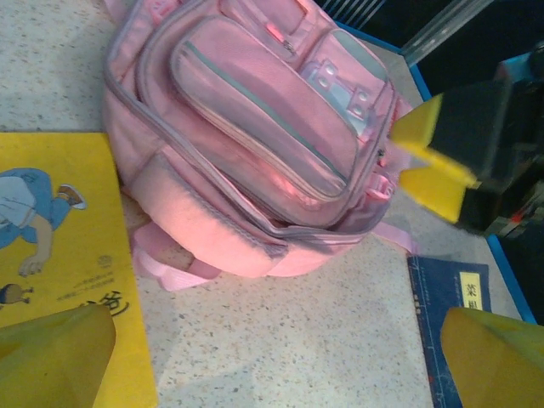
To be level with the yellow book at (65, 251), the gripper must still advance 12 cm.
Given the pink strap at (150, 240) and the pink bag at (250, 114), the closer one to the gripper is the pink strap.
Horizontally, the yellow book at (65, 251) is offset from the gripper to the left.
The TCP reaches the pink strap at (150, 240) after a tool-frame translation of 10 cm to the left, 8 cm down and 16 cm forward.
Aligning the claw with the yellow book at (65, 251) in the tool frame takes 15 cm to the left and 6 cm down.
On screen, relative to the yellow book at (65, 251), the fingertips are lower.
